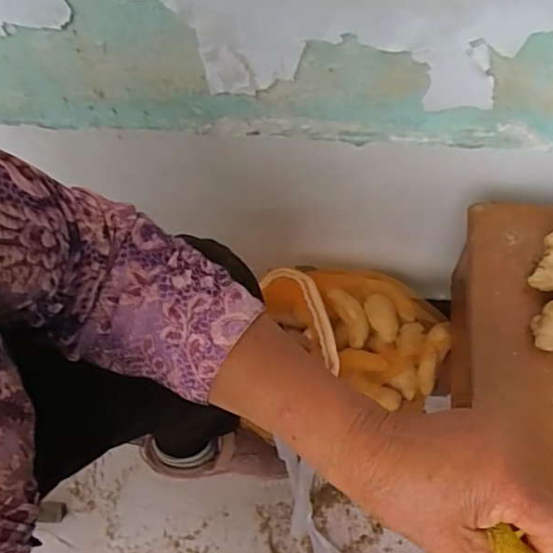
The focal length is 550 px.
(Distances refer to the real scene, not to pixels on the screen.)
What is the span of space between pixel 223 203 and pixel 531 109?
372 mm

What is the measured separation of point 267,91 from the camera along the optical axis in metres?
0.55

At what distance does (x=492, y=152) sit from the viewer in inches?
21.86

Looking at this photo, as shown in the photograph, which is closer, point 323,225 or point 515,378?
point 515,378

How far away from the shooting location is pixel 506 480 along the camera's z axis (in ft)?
0.85

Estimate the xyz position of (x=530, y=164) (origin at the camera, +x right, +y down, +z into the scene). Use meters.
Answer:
(0.263, -0.115, 0.560)

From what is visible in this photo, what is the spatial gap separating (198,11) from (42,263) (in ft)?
0.99

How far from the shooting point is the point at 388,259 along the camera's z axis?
75.3 cm

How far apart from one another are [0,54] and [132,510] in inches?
24.88

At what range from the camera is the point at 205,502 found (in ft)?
2.65

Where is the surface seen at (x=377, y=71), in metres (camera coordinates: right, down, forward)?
(0.092, -0.186, 0.502)

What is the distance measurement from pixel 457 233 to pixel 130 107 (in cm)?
40.7

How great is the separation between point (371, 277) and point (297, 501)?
0.977ft

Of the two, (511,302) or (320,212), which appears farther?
(320,212)

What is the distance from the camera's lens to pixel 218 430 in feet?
2.22

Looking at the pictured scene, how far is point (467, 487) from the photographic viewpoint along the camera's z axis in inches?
10.25

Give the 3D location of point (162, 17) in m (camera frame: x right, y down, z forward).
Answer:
(-0.103, -0.235, 0.512)

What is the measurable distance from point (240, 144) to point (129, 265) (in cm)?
31.1

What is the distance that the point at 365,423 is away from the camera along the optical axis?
299mm

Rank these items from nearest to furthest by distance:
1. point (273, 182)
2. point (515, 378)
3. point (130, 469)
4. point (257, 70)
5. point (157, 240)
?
point (157, 240)
point (515, 378)
point (257, 70)
point (273, 182)
point (130, 469)

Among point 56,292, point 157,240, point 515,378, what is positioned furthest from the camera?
point 515,378

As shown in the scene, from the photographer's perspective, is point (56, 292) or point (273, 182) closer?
point (56, 292)

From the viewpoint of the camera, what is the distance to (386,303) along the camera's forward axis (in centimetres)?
70.0
